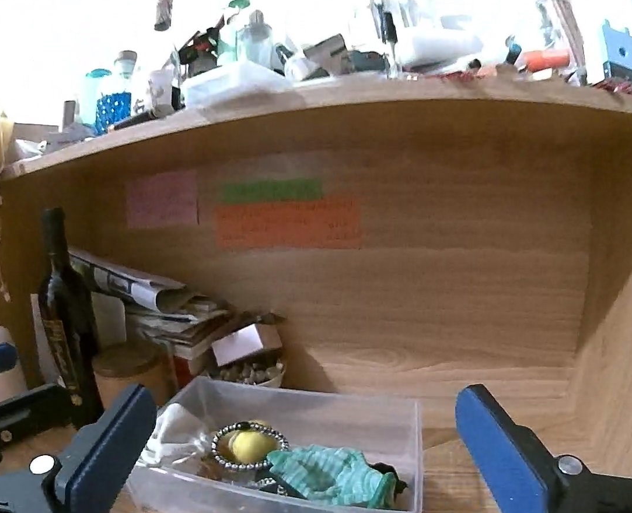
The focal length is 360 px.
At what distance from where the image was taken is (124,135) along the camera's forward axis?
10.88 inches

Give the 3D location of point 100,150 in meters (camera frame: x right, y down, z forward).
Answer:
(-0.201, -0.105, 0.287)

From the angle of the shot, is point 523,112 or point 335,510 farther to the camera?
point 523,112

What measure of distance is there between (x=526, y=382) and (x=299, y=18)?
1.965 feet

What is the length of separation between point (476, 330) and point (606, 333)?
0.177m

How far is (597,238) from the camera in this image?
349 mm

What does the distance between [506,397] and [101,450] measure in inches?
20.01

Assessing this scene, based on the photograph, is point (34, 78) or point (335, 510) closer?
point (335, 510)

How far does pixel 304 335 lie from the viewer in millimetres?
499

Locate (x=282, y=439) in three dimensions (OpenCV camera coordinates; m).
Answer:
(-0.030, 0.164, 0.293)

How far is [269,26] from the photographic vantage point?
1.128 ft

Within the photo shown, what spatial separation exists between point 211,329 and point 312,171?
0.816 feet

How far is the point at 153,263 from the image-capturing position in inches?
21.61

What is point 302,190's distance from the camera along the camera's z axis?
1.535 feet

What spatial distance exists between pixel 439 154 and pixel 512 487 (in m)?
0.406

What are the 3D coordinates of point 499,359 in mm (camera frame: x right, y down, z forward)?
(250, 134, 429)

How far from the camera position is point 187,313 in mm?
427

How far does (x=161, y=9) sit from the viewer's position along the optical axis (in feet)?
0.978

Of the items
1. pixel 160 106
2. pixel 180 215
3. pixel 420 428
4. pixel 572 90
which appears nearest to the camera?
pixel 572 90

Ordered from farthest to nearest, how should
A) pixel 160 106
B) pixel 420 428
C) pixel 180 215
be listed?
pixel 180 215 > pixel 420 428 > pixel 160 106

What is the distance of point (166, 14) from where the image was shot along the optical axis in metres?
0.303

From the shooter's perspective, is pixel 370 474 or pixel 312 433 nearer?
pixel 370 474

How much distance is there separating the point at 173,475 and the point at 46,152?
0.375m
